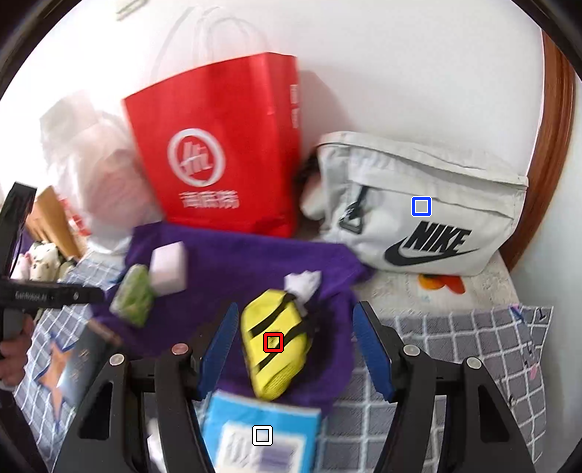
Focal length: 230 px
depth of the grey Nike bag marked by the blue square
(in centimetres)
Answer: 24
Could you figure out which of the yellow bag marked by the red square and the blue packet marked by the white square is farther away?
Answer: yellow bag
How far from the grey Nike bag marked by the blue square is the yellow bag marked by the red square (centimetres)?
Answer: 22
